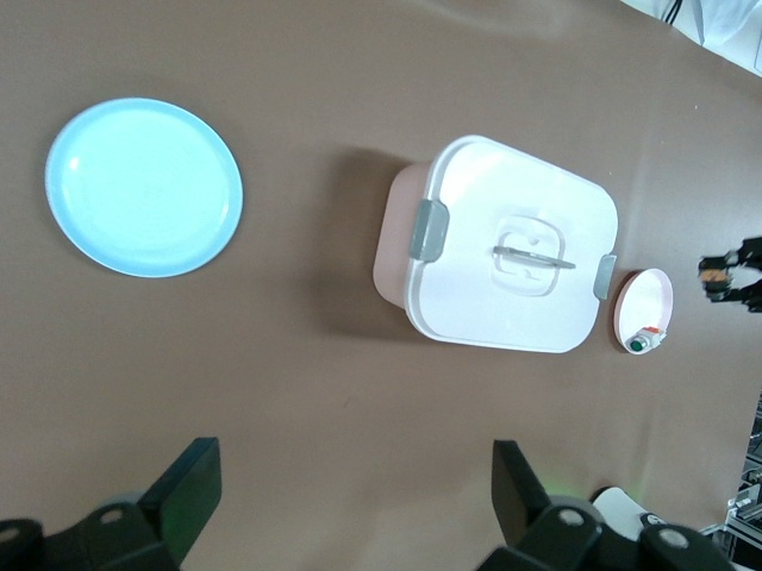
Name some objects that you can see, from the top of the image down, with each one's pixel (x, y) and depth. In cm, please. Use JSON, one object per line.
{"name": "light blue plate", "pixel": [142, 187], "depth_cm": 49.4}
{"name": "white plastic object", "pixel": [486, 242], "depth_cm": 54.2}
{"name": "white plastic object", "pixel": [645, 299], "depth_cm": 97.5}
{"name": "small white bottle", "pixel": [645, 339], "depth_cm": 97.8}

